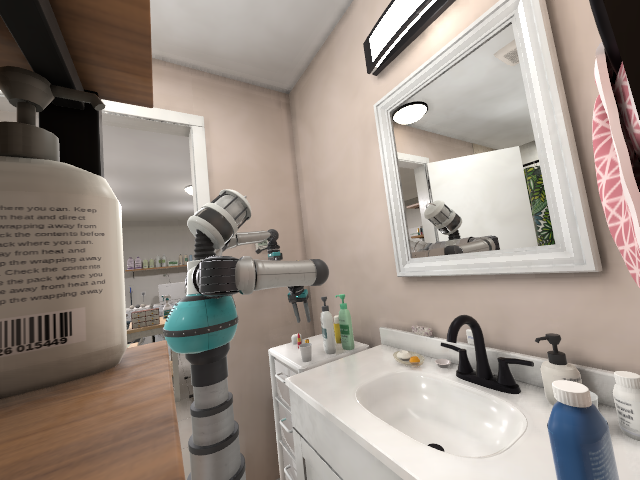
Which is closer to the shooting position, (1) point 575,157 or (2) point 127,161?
(1) point 575,157

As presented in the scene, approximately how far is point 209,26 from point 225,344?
1.43 metres

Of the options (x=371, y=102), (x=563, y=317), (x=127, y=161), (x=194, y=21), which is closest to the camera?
(x=563, y=317)

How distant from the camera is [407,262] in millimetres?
995

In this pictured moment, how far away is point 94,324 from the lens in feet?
0.55

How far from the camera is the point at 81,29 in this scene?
17.7cm

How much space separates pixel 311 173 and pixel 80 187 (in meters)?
1.48

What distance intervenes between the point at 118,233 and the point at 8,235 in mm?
52

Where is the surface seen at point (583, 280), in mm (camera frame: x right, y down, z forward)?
(598, 92, 598)

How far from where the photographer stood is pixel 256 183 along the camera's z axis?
5.241 ft

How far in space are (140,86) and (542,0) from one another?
0.89 metres

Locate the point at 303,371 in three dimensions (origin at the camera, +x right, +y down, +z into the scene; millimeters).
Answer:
(-62, 498, 997)

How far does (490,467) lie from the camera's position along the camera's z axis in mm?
441

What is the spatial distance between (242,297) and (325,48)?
1424mm

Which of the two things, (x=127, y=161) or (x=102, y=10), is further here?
(x=127, y=161)

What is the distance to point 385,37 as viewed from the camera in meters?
0.97

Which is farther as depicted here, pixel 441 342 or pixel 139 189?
pixel 139 189

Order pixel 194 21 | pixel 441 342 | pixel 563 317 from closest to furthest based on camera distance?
pixel 563 317 → pixel 441 342 → pixel 194 21

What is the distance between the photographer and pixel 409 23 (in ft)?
2.85

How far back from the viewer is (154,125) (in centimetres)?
139.4

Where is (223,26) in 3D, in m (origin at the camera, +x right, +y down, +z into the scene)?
(-0.463, -1.024, 1.263)

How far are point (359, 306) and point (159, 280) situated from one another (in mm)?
4854

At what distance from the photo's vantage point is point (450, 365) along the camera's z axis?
2.777 ft
